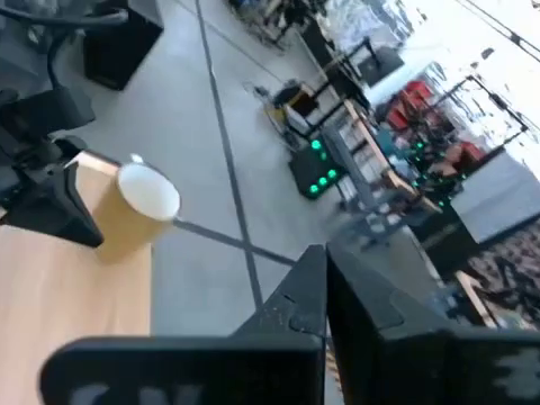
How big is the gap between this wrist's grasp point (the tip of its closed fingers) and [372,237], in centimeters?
374.1

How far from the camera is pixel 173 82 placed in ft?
10.405

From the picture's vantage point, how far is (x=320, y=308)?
67 millimetres

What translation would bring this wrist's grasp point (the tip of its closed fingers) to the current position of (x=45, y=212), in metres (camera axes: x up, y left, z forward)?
(0.010, 0.202, 0.201)

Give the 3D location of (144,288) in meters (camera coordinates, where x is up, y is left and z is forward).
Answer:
(-0.121, 0.175, 0.517)

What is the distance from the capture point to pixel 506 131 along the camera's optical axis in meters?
3.446

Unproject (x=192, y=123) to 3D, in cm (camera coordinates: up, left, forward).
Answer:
(64.7, 62.4, 298.5)

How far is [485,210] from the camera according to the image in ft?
15.544

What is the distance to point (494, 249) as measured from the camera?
458.8 centimetres

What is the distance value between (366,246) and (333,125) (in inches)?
52.71

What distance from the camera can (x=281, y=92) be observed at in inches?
178.06

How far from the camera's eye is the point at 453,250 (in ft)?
16.144

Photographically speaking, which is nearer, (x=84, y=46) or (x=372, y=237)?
(x=84, y=46)

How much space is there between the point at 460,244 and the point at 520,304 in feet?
7.655

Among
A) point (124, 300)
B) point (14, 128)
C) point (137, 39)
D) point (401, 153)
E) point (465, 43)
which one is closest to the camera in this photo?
point (14, 128)

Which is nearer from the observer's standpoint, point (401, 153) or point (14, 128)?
point (14, 128)

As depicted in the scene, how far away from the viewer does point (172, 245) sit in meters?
2.004

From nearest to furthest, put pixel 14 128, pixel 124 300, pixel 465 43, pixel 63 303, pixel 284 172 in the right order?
pixel 14 128, pixel 63 303, pixel 124 300, pixel 284 172, pixel 465 43

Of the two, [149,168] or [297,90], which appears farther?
[297,90]

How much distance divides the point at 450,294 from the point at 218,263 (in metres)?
1.792

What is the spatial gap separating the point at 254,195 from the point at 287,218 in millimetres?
362

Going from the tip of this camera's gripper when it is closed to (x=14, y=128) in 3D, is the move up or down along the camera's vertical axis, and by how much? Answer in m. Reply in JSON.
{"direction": "up", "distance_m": 0.076}

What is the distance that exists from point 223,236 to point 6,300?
1971mm

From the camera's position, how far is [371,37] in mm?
3963

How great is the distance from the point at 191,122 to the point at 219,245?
3.949ft

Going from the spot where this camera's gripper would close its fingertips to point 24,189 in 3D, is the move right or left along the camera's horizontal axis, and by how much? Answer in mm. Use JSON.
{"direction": "left", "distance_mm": 206}

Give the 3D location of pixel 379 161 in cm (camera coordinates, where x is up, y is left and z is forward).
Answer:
(37.4, -99.9, 329.0)
